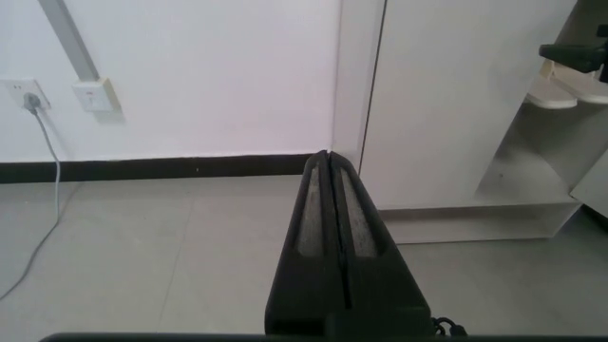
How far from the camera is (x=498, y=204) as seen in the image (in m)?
0.749

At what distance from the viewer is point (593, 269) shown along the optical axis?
0.816 metres

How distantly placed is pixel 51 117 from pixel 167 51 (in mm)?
404

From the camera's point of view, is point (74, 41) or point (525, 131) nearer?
point (74, 41)

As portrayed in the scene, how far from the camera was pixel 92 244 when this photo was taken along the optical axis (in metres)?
0.851

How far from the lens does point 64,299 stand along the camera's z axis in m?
0.746

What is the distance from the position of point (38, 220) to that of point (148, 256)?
1.245 ft

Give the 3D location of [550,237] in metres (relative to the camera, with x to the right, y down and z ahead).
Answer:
(0.712, 0.181, 0.877)

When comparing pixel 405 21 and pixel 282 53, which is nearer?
pixel 405 21

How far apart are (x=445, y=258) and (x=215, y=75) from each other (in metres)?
0.775

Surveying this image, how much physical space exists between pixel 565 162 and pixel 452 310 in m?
0.477

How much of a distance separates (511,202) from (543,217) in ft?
0.665

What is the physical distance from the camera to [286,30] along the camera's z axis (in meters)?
0.743

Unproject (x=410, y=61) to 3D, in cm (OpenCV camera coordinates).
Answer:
(17.2, -17.8, 48.5)

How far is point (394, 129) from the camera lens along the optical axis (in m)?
0.570

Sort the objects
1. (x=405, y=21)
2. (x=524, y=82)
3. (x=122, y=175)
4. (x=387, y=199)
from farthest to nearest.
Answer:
(x=122, y=175) > (x=387, y=199) > (x=524, y=82) > (x=405, y=21)

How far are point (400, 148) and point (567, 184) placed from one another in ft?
1.713

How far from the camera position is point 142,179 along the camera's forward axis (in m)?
1.002

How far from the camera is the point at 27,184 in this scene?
3.270 ft

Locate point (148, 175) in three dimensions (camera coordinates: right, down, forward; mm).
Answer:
(-488, 2, 995)

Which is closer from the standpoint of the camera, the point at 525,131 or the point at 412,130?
the point at 412,130

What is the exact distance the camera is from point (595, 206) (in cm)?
71.7

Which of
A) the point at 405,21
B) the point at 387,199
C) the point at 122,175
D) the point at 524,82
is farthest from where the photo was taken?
the point at 122,175
